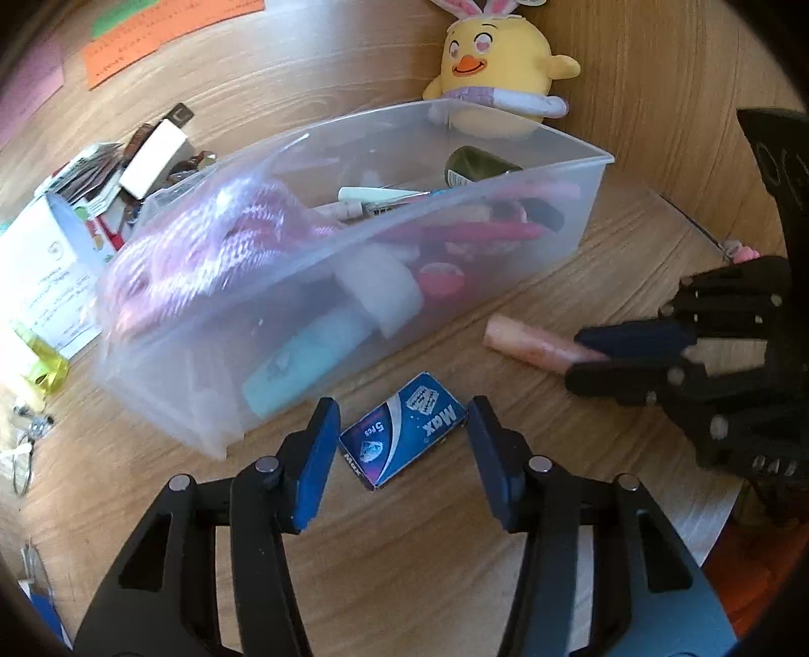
the orange tube at column 540, row 347 camera distance (cm) = 12.6
estimated width of the blue box at column 417, row 418 (cm) = 2.5
real distance the blue box at column 417, row 418 to the orange tube at column 540, row 347 (cm) = 6.0
